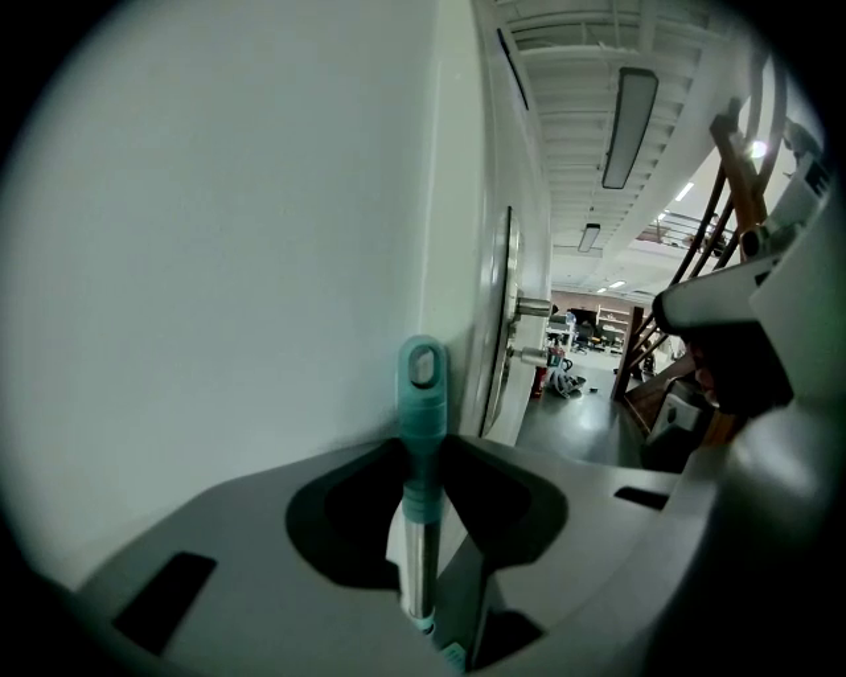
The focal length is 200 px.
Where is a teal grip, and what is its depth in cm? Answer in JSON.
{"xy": [421, 374], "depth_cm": 10.1}
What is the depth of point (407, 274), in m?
0.103
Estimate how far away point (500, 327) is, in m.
0.248
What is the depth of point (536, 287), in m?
0.596
